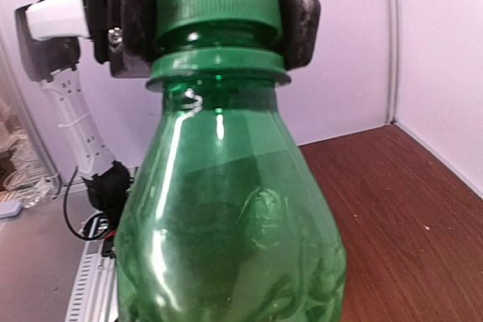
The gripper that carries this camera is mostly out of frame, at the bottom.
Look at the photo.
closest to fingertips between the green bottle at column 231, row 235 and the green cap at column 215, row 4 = green bottle
